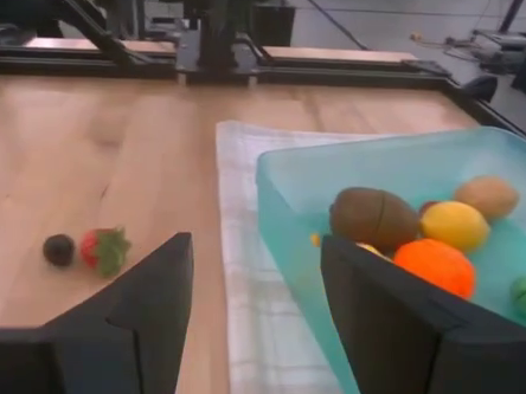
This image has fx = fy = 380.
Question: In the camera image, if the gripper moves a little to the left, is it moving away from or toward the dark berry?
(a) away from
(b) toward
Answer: b

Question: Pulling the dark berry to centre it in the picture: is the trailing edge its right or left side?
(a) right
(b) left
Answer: b

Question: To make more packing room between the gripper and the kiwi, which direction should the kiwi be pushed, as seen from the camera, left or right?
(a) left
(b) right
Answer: b

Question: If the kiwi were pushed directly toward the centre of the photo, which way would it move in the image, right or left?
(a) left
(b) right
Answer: a

